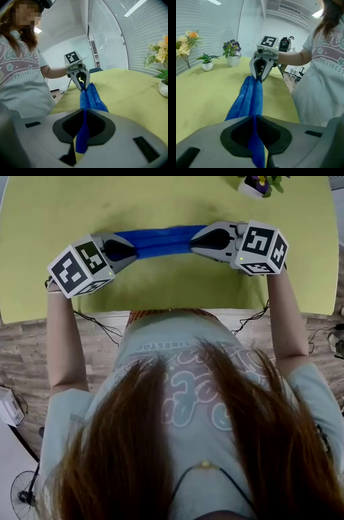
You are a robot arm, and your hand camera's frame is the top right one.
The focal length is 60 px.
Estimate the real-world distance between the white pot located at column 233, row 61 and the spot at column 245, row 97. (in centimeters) 25.5
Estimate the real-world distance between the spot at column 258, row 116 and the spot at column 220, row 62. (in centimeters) 43.5
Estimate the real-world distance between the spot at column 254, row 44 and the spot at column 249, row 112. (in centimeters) 205.5
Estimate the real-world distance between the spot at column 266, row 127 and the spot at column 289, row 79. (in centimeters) 301.0
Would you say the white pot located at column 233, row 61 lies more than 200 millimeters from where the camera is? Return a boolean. True
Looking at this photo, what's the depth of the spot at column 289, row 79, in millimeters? 2684
